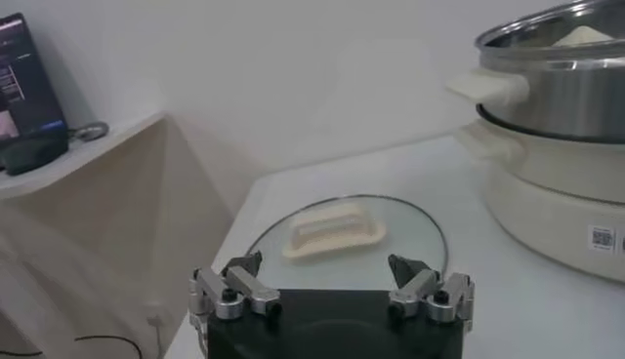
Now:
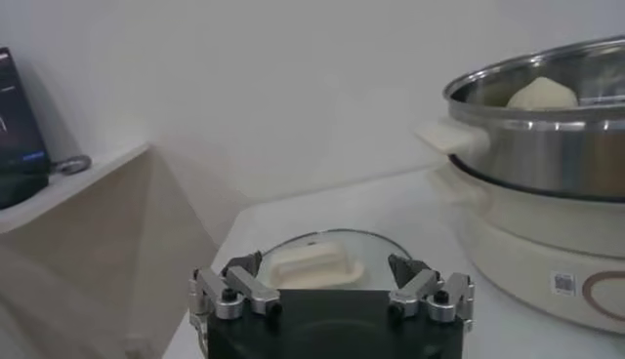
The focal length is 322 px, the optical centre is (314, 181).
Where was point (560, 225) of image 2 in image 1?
[602, 175]
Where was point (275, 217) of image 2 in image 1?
[292, 184]
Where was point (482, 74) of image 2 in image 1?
[517, 26]
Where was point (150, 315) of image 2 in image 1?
[170, 283]
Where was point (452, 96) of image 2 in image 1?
[486, 45]
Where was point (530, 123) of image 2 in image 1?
[574, 62]
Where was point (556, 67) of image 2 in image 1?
[601, 16]
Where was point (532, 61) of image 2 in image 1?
[574, 11]
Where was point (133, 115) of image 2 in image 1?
[148, 82]
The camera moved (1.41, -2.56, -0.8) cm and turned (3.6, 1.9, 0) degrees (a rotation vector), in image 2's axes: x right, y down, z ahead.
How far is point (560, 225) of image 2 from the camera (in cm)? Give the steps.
Same point in image 1: (602, 175)
Lens distortion: small
With the camera's turn undone = (602, 175) rotated by (-3.6, -1.9, 0) degrees = (584, 195)
Parallax in y = 195 - 225 = -30 px
Pixels from centre = 195 - 181 = 14 px
Depth = (focal length * move down - pixels from centre * move ahead) / parallax = (322 * (-2.56) - 14 * (-0.8)) / (-30) = (-824.32 - (-11.2)) / (-30) = -813.12 / (-30) = 27.1 cm
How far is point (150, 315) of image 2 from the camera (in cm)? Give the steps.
Same point in image 1: (170, 283)
Lens distortion: small
With the camera's turn undone = (170, 283) rotated by (-3.6, -1.9, 0) degrees = (154, 308)
Parallax in y = 308 - 315 = -7 px, too small to triangulate
Depth ≈ 93.7 cm
